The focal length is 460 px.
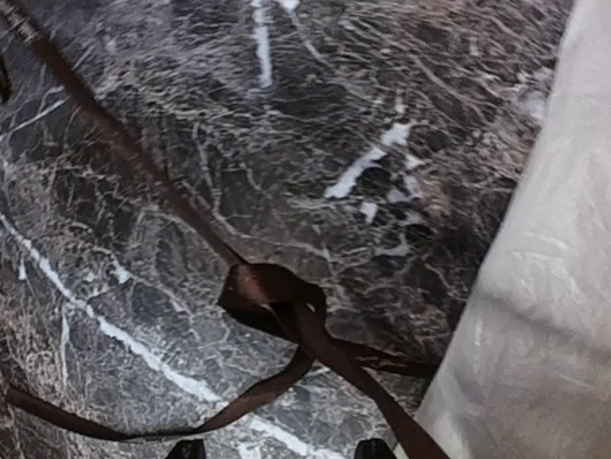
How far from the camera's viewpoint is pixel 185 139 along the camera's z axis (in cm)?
19.0

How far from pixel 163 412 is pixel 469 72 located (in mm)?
180

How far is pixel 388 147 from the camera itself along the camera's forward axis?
0.163m

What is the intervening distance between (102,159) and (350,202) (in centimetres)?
12.1

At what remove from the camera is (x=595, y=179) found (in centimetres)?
11.3

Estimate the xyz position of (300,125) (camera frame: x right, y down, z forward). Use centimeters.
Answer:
(-0.2, -4.0, 17.5)

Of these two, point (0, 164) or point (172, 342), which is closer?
point (172, 342)

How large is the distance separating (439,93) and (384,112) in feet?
0.072

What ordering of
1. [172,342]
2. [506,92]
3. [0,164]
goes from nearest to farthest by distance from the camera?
1. [506,92]
2. [172,342]
3. [0,164]

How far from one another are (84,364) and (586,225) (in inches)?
8.09

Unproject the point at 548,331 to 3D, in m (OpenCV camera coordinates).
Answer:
(0.069, 0.029, 0.116)

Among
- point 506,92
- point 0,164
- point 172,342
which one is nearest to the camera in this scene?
point 506,92

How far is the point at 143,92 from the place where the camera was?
0.662 ft

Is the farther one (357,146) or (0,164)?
(0,164)

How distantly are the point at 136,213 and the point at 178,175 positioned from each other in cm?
2.6

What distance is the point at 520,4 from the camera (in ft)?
0.508

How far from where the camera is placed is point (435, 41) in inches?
6.43

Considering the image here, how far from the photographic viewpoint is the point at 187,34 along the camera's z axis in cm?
19.9

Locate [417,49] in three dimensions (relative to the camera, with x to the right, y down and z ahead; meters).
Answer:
(0.044, -0.069, 0.165)

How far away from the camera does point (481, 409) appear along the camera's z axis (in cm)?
12.1

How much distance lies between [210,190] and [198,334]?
2.26 inches

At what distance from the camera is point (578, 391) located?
110 millimetres

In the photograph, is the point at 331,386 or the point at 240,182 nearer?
the point at 331,386
